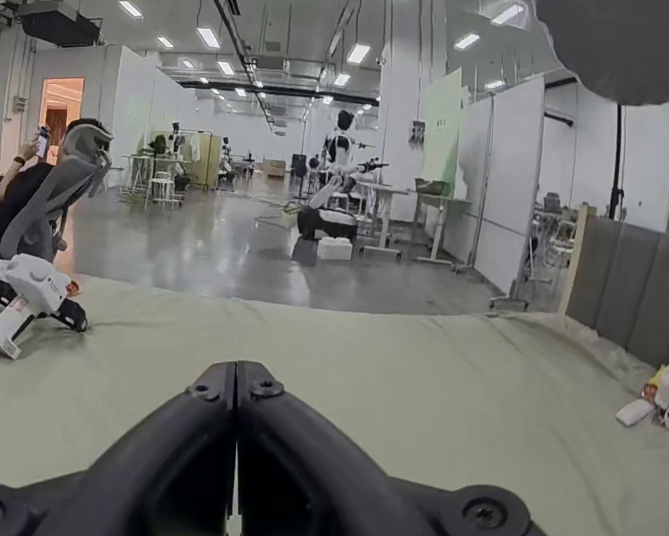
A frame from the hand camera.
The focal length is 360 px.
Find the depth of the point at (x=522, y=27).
Roughly 5.784 m from the viewpoint.

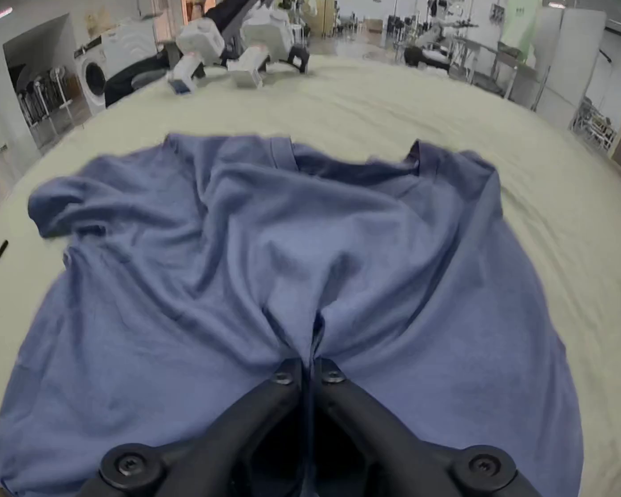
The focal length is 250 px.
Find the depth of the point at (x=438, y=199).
Roughly 0.202 m from the viewpoint.

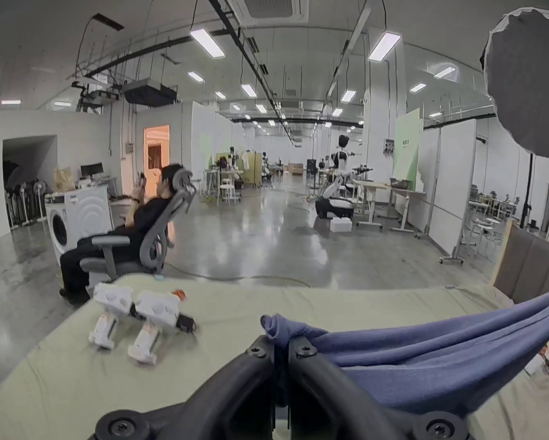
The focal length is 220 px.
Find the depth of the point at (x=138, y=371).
Roughly 0.438 m from the viewpoint.

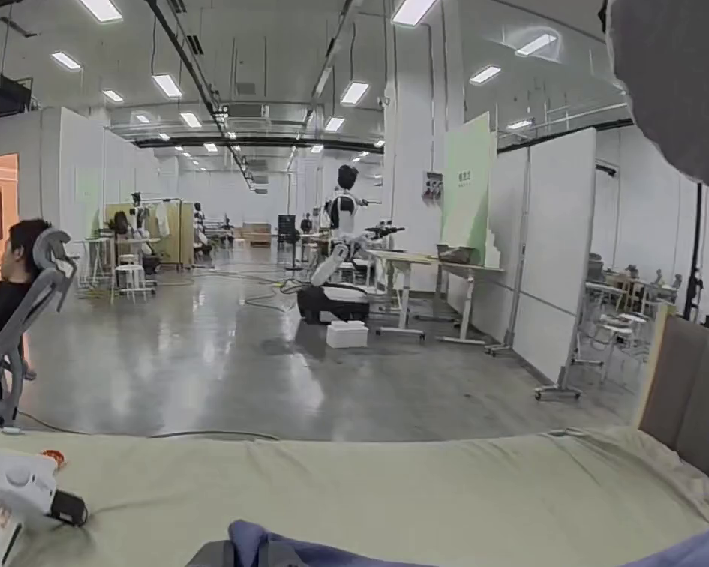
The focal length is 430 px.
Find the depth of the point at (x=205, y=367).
Roughly 2.749 m from the viewpoint.

